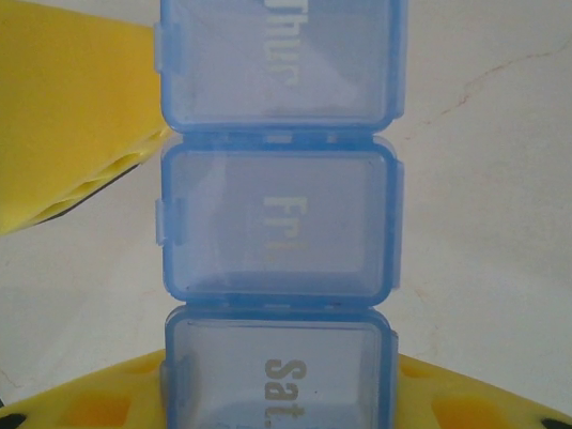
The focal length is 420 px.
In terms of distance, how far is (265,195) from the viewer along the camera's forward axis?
69mm

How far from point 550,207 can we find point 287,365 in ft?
0.53

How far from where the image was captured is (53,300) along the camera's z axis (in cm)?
34.6

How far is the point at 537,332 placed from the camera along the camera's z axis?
0.18 metres

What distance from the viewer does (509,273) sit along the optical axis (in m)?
0.18

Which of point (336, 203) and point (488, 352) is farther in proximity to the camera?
point (488, 352)

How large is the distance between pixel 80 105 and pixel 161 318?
0.735 ft

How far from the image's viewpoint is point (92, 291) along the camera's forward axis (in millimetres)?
323

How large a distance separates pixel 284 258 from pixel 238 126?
0.075 ft

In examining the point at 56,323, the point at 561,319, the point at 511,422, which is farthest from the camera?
the point at 56,323

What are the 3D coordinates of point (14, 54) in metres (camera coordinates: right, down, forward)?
(-0.050, -0.029, 0.075)

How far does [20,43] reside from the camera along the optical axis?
2.98 inches

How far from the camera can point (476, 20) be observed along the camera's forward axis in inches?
8.45

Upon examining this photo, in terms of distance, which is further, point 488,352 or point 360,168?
point 488,352

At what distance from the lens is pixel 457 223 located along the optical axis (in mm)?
200

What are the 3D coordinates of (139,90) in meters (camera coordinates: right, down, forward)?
(-0.031, -0.026, 0.087)

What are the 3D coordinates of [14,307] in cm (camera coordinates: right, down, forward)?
(-24.9, 8.5, 37.4)

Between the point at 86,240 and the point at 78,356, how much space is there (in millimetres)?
92

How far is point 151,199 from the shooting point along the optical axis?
309mm

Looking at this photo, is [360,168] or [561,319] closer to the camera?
[360,168]

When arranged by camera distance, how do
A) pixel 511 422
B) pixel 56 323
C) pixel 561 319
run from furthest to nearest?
pixel 56 323, pixel 561 319, pixel 511 422

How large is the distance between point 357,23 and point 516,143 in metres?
0.16

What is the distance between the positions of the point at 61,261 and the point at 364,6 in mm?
358
